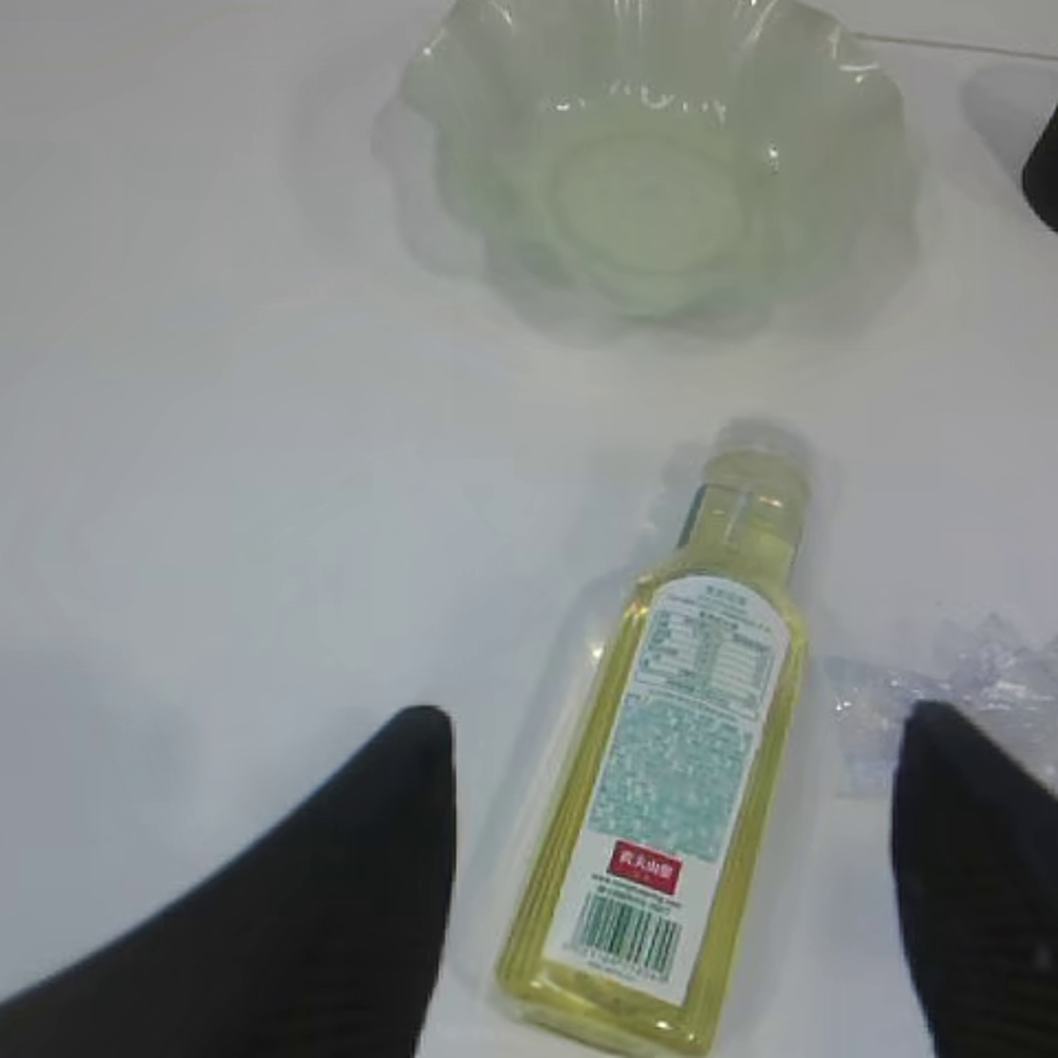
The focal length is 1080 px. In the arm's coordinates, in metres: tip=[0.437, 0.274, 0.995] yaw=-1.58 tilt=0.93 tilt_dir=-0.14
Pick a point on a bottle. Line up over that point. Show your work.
Bottle: pixel (622, 937)
Where the gripper would land: (543, 1010)
Error right in the picture: about 0.019 m
Error up in the picture: about 0.016 m
Picture right, in the arm's axes = (cos(yaw), sin(yaw)) = (cos(-1.58), sin(-1.58)) = (-0.009, -1.000)
Picture up, in the arm's axes = (-sin(yaw), cos(yaw)) = (1.000, -0.009)
Move = error right * picture right + error up * picture up = 0.019 * (-0.009, -1.000) + 0.016 * (1.000, -0.009) = (0.016, -0.019) m
Target = tip + move = (0.437, 0.274) + (0.016, -0.019) = (0.453, 0.255) m
Length of the move = sqrt(0.016^2 + (-0.019)^2) = 0.025 m
Already lined up (within 0.02 m)? 0.025 >= 0.02, so no
